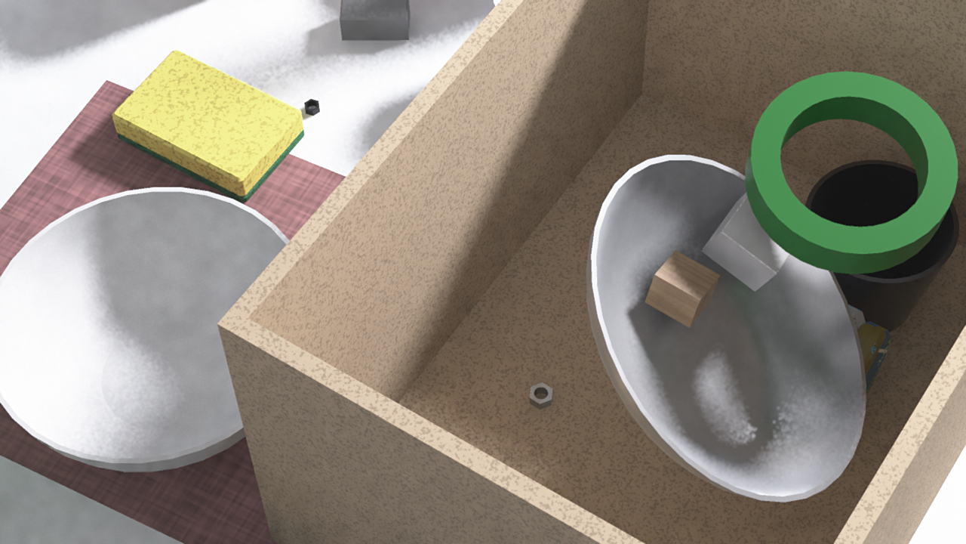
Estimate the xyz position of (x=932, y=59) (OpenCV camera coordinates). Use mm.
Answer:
(252, -119, 1026)

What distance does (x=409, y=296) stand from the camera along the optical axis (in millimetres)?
1010

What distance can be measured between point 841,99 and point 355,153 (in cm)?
35.2

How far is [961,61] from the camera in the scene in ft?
3.328

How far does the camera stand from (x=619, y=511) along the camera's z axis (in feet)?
3.372

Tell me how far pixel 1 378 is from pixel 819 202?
0.479 m

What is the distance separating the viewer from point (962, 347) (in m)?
0.830

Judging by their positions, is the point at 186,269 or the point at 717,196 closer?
the point at 717,196

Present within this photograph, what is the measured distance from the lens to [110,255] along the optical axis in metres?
1.101

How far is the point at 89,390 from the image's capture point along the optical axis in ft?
3.535

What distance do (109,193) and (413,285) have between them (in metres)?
0.263

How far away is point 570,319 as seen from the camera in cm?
110.3

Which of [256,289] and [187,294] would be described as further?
[187,294]

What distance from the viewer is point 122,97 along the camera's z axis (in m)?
1.214

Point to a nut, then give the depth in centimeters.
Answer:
(310, 103), 120.5 centimeters

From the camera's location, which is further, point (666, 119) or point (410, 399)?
point (666, 119)

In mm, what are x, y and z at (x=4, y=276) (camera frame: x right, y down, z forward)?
(-275, 3, 1053)

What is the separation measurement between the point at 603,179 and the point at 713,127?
0.084 m
